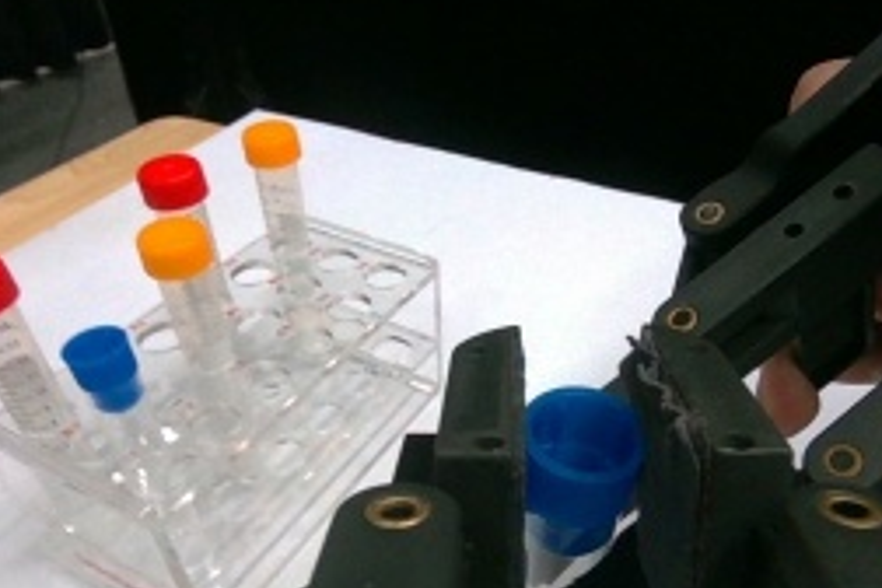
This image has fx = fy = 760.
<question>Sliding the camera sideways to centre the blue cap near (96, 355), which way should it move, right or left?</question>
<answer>left</answer>
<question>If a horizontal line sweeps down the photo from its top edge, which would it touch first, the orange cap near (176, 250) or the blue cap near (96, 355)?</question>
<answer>the orange cap</answer>
